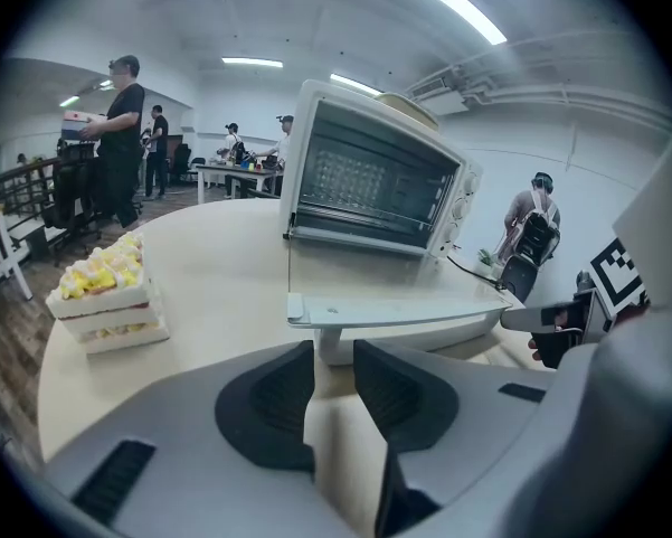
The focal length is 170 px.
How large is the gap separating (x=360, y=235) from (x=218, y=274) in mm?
266

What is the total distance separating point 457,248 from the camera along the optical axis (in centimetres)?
223.6

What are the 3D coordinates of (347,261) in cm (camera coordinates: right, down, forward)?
(2.0, -1.4, 30.2)

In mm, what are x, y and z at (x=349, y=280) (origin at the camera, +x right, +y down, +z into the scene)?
(20, 17, 251)

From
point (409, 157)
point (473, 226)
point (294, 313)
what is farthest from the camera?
point (473, 226)

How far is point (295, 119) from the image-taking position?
18.6cm

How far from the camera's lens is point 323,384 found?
11.8cm

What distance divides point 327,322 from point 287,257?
0.180 meters

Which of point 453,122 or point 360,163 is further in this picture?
point 453,122

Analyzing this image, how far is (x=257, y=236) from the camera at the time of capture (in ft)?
0.993

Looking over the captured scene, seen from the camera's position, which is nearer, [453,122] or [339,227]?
[339,227]

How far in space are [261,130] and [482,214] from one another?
467.1 centimetres

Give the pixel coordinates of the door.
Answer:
(397,308)

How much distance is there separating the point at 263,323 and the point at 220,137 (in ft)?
16.109

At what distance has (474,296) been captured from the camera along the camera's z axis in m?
0.304

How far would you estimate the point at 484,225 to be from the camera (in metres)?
1.880

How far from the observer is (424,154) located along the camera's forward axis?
299 millimetres

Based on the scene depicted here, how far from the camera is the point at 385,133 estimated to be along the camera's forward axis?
255mm
